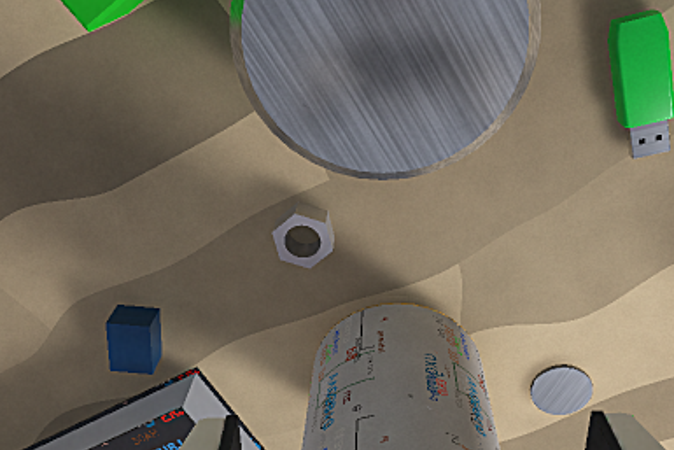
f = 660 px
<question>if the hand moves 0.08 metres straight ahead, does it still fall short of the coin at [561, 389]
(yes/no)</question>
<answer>Yes</answer>
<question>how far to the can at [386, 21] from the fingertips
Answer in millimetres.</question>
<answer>105 millimetres</answer>
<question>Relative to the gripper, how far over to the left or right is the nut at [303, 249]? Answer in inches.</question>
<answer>Left: 1.1 inches</answer>
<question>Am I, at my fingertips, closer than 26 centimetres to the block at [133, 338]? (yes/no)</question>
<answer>Yes</answer>
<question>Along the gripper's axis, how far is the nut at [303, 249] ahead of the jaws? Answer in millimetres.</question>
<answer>120 millimetres</answer>
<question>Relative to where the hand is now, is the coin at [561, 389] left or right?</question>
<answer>Right</answer>
